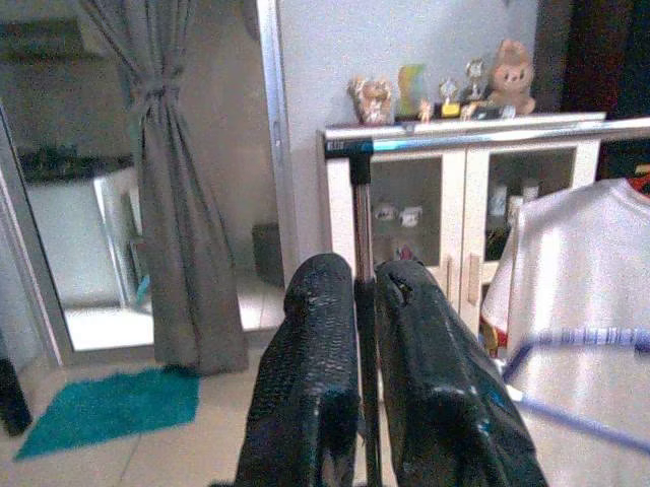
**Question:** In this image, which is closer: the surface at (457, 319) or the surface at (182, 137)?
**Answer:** surface at (457, 319)

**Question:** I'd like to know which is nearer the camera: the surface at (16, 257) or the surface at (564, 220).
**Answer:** surface at (564, 220)

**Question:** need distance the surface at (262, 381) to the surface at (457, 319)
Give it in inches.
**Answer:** 1.3

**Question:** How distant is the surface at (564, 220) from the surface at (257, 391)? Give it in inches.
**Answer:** 25.8

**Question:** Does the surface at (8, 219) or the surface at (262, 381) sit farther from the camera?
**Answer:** surface at (8, 219)

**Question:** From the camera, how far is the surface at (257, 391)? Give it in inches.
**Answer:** 2.4

